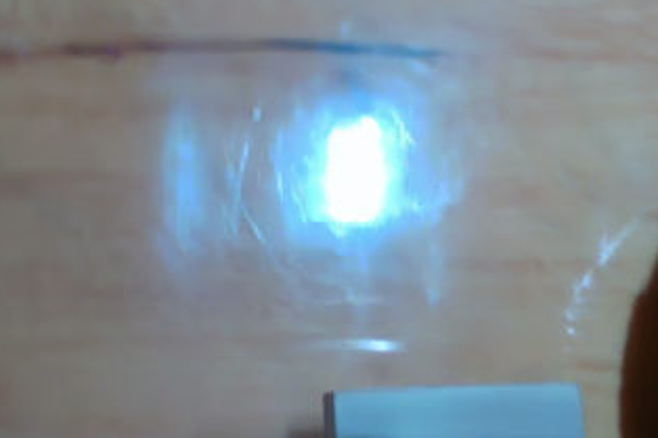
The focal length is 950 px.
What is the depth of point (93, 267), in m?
0.37
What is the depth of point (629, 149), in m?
0.37
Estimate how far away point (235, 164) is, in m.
0.37
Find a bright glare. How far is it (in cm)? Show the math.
Location: (355, 179)
Edge pixels: (357, 120), (357, 223)
Apparent span = 223 - 120 = 103 px
Real span ≈ 4.0 cm
Depth = focal length * real span / apparent span = 950 * 4.0 / 103 = 36.9 cm
